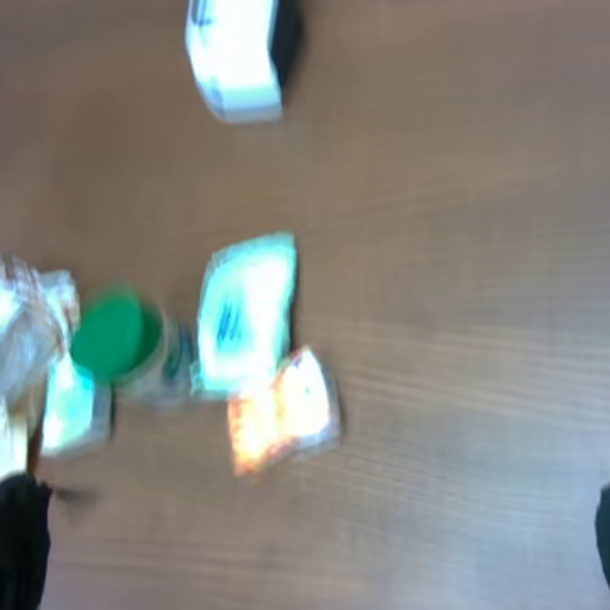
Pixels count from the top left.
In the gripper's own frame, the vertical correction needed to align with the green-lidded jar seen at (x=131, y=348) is 0.110 m down.
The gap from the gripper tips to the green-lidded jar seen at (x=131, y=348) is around 0.308 m.
